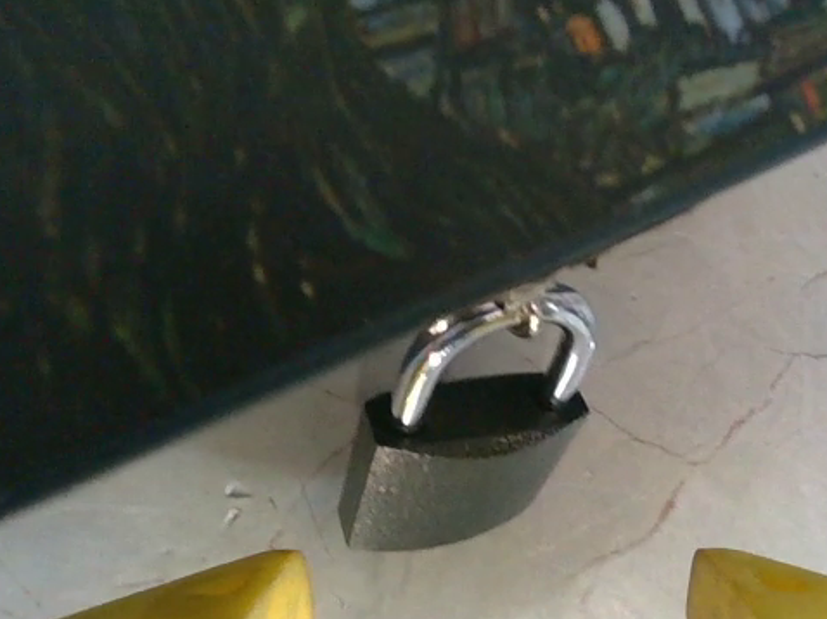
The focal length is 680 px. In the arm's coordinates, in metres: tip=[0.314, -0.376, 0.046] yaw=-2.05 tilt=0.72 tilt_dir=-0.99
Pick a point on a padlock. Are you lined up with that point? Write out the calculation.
Padlock: pixel (457, 467)
Where the gripper would land, going straight down: (442, 559)
Gap right in the picture ~ -0.007 m (measured parallel to the ground, though from here the point appears right of the landing spot)
Gap up in the picture ~ 0.016 m
Picture right, in the arm's axes = (cos(yaw), sin(yaw)) = (cos(-2.05), sin(-2.05)) = (-0.461, -0.887)
Picture up, in the arm's axes = (-sin(yaw), cos(yaw)) = (0.887, -0.461)
Move = gap right * picture right + gap up * picture up = -0.007 * (-0.461, -0.887) + 0.016 * (0.887, -0.461) = (0.017, -0.001) m
New position = tip + move = (0.314, -0.376) + (0.017, -0.001) = (0.331, -0.377) m
Distance to move = sqrt(0.017**2 + (-0.001)**2) = 0.017 m
Lined up (within 0.02 m)? 0.017 < 0.02, so yes
